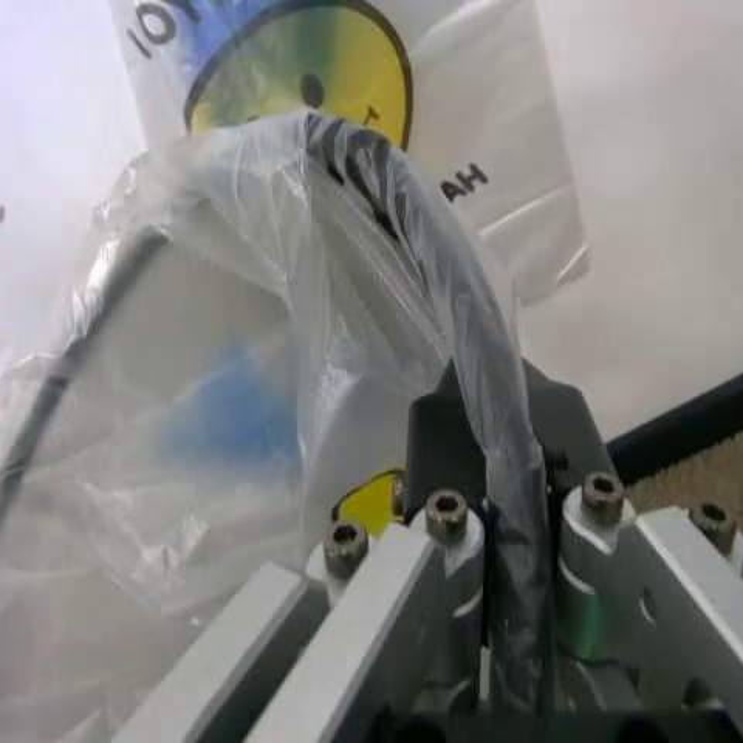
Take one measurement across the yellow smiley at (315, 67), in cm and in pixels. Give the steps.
Actual size ≈ 12.1 cm
Edges: (210, 60), (409, 75)
Apparent size = sqrt((409 - 210)^2 + (75 - 60)^2) = 200 px
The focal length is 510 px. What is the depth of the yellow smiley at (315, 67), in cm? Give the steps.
Depth = focal length * actual size / apparent size = 510 * 12.1 / 200 = 30.9 cm
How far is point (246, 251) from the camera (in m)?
0.167
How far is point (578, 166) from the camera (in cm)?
36.7
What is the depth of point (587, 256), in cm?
40.3
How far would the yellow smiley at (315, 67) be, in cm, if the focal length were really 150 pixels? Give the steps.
Depth = focal length * actual size / apparent size = 150 * 12.1 / 200 = 9.1 cm
